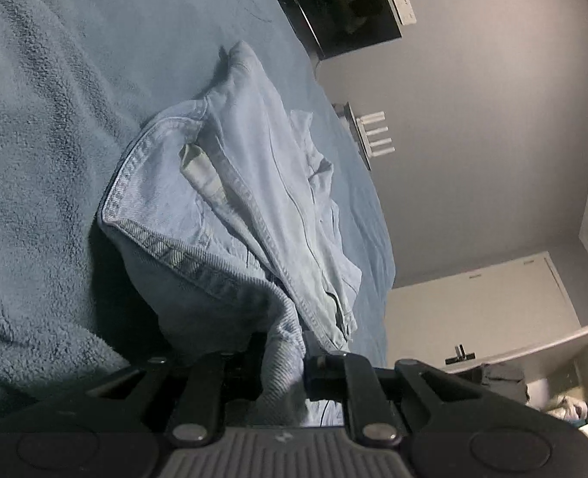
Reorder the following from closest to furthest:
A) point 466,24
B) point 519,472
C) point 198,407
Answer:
point 519,472 → point 198,407 → point 466,24

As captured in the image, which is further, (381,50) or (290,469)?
(381,50)

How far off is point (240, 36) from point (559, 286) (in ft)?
10.29

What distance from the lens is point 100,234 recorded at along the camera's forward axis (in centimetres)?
16.2

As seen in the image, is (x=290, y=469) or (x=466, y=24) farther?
(x=466, y=24)

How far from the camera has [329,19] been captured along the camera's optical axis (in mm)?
1362

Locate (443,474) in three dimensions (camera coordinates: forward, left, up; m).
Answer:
(0.041, -0.027, -0.041)

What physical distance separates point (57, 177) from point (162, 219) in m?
0.09

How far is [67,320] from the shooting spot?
0.428 ft

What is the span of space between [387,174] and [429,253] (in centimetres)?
92.2

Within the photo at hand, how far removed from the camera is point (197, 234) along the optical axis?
25.7 centimetres

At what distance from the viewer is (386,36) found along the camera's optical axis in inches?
55.23

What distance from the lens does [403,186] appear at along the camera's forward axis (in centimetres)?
219.0

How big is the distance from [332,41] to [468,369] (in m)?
2.31

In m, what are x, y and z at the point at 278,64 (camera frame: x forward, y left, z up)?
(0.580, 0.031, 0.350)

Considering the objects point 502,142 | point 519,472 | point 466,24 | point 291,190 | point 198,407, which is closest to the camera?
point 519,472

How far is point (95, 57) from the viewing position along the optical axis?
0.16 meters

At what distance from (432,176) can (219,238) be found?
216.0cm

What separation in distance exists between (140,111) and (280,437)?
0.751 feet

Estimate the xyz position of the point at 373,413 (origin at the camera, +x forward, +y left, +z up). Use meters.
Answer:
(0.065, -0.019, -0.040)

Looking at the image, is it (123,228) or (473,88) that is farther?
(473,88)

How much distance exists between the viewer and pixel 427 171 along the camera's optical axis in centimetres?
209.9

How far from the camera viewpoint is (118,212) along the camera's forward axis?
17.2cm
